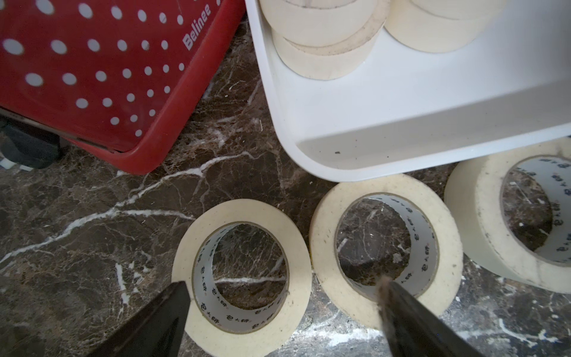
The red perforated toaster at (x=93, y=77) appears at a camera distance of 12.8 cm.
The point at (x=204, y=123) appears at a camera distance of 22.5 cm.
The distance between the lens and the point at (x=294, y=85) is 22.1 cm.
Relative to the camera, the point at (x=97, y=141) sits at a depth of 15.6 cm.
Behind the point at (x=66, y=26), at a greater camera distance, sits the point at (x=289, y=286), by 5.0 cm.
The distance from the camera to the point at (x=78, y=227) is 21.5 cm.
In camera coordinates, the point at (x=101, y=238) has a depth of 21.1 cm.
